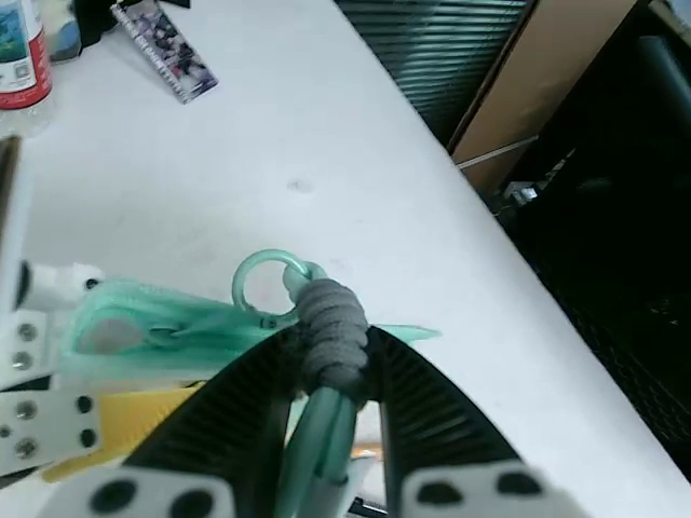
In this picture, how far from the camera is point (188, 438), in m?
Roughly 0.086 m from the viewpoint.
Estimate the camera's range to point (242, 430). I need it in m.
Maybe 0.089 m.
